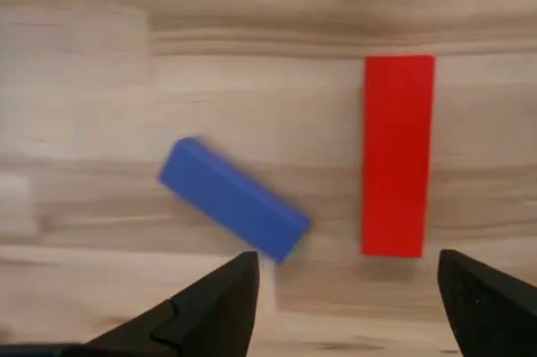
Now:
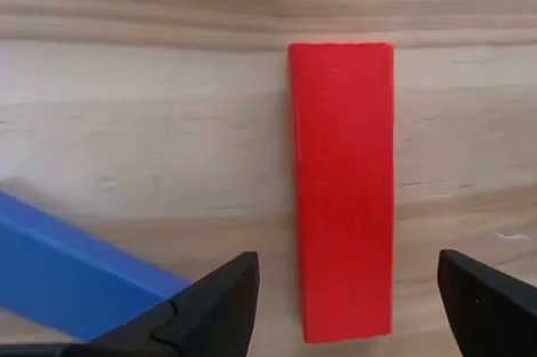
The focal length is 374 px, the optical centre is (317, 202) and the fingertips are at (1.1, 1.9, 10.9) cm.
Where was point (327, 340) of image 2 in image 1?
[377, 254]
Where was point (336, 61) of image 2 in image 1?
[394, 69]
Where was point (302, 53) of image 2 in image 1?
[372, 63]
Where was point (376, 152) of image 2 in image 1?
[417, 135]
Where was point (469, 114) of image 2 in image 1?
[503, 104]
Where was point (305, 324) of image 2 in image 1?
[363, 243]
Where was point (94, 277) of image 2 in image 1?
[247, 197]
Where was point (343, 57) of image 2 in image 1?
[399, 66]
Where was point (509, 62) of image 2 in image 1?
out of view
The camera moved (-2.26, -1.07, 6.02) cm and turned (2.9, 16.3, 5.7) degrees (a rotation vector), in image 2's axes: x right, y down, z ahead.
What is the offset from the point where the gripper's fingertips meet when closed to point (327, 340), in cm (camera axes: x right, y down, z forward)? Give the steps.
In image 1: (377, 254)
Lens distortion: small
With the camera's turn undone = (377, 254) rotated by (-2.9, -16.3, -5.7) degrees = (276, 272)
Parallax in y = 272 - 340 = -68 px
Pixels from centre = 272 - 202 = 70 px
Depth = (focal length * move down - pixels from centre * move ahead) / parallax = (374 * (-1.07) - 70 * 6.02) / (-68) = (-400.18 - 421.4) / (-68) = -821.58 / (-68) = 12.1 cm
Right of the camera = (x - centre x) * depth / focal length = (327 - 317) * 12.1 / 374 = 0.3 cm
Down from the camera = (y - centre y) * depth / focal length = (340 - 202) * 12.1 / 374 = 4.5 cm
Offset = (right, down, depth) - fingertips = (0.3, 4.5, 12.1) - (1.1, 1.9, 10.9) = (-0.8, 2.6, 1.2) cm
Between the fingers? no
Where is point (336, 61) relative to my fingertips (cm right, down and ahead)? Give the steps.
In image 1: (394, 69)
Lens distortion: small
With the camera's turn undone = (394, 69) rotated by (-2.9, -16.3, -5.7) degrees = (274, 90)
Parallax in x = 274 - 336 = -62 px
Pixels from centre = 274 - 317 = -43 px
Depth = (focal length * move right - pixels from centre * move ahead) / parallax = (374 * (-2.26) - (-43) * 6.02) / (-62) = (-845.24 - (-258.86)) / (-62) = -586.38 / (-62) = 9.5 cm
Right of the camera = (x - centre x) * depth / focal length = (336 - 317) * 9.5 / 374 = 0.5 cm
Down from the camera = (y - centre y) * depth / focal length = (61 - 202) * 9.5 / 374 = -3.6 cm
Offset = (right, down, depth) - fingertips = (0.5, -3.6, 9.5) - (1.1, 1.9, 10.9) = (-0.6, -5.5, -1.4) cm
Between the fingers? no
